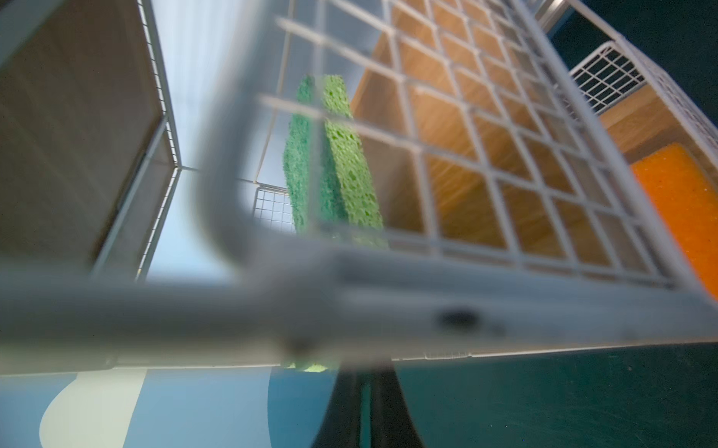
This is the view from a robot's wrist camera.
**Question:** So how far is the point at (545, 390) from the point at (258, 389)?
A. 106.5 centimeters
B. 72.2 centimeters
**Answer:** B

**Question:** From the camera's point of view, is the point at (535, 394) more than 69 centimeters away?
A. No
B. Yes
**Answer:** A

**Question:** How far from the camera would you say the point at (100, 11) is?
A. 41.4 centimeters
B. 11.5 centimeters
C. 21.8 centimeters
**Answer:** B

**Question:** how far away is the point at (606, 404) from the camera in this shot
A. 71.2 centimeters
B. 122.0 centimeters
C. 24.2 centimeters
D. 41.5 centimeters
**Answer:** C

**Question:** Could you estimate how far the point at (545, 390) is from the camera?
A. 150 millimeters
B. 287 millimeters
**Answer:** B

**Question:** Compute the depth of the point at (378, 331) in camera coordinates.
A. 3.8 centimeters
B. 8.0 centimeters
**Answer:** B

